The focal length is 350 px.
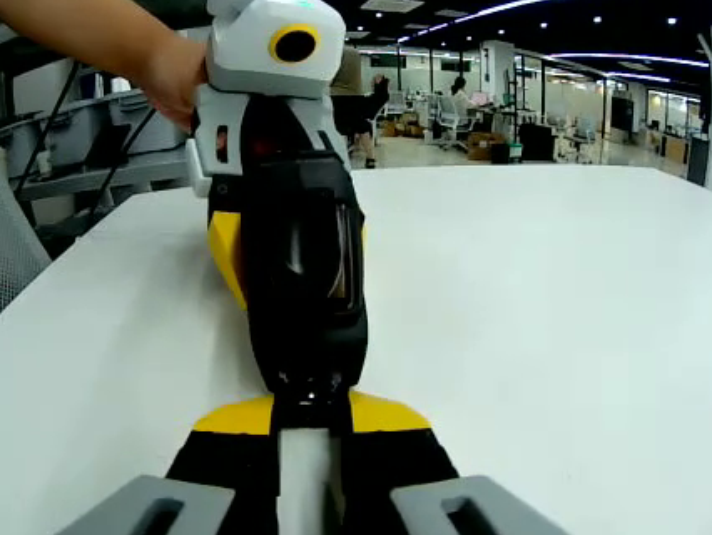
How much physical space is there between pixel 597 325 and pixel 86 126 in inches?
56.47

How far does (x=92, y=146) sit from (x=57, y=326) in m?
1.18

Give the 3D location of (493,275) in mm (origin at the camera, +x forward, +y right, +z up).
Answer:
(221, 91, -6)

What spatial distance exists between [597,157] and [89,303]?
537.4 cm

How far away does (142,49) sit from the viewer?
19.9cm

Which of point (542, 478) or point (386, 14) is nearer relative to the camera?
point (542, 478)

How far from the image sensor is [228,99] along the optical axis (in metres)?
0.18

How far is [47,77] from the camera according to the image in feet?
4.38

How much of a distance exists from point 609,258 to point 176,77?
1.180ft

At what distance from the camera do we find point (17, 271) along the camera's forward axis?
0.646ft

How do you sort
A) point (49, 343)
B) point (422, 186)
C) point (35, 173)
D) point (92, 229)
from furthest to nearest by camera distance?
1. point (35, 173)
2. point (422, 186)
3. point (92, 229)
4. point (49, 343)

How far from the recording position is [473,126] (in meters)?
4.64

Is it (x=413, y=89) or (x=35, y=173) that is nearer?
(x=35, y=173)

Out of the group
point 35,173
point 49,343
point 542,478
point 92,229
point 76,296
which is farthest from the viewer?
point 35,173

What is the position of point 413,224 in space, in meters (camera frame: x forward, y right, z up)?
(0.304, 0.051, 0.036)

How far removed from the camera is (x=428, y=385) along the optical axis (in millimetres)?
140

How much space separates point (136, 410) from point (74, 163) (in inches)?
53.09

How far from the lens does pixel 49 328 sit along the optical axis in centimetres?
15.1

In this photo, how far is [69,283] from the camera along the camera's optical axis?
0.20 m

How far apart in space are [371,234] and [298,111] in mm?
117

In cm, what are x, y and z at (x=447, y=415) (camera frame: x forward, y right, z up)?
(12.4, 3.6, -5.7)

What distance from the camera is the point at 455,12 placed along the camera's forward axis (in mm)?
4372
